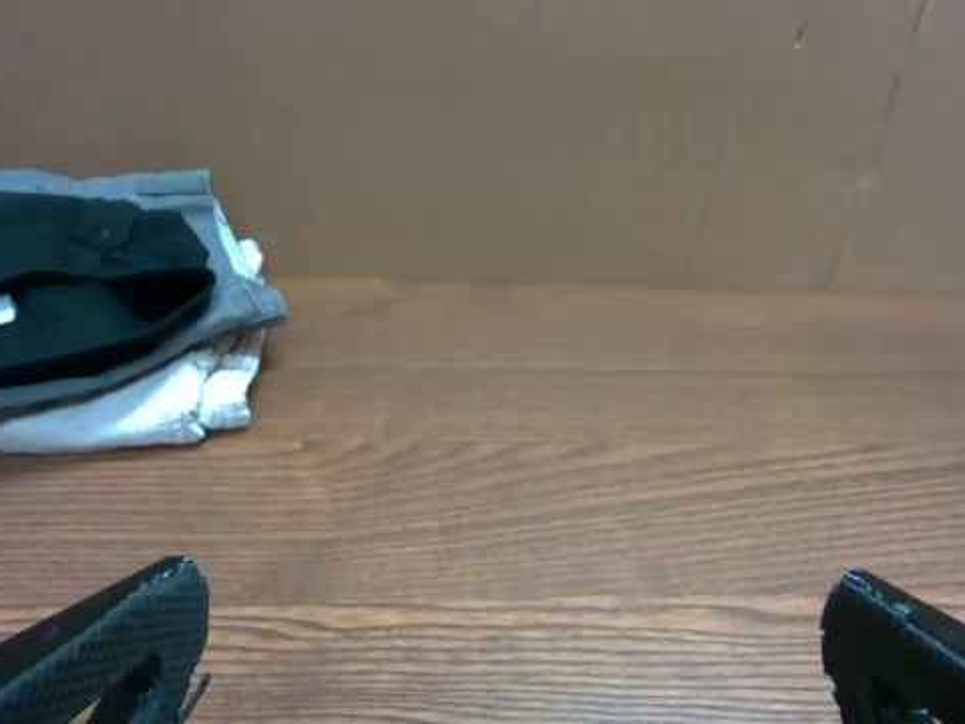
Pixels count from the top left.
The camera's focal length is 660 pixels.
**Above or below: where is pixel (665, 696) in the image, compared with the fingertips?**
Below.

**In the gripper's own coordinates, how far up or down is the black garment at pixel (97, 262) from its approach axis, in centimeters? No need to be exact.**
Down by 4 cm.

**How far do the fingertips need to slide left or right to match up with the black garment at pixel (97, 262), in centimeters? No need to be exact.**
Left by 24 cm.

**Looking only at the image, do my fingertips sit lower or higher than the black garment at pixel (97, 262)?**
Lower.

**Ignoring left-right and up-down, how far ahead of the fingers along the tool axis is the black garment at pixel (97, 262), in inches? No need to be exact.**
11 in.

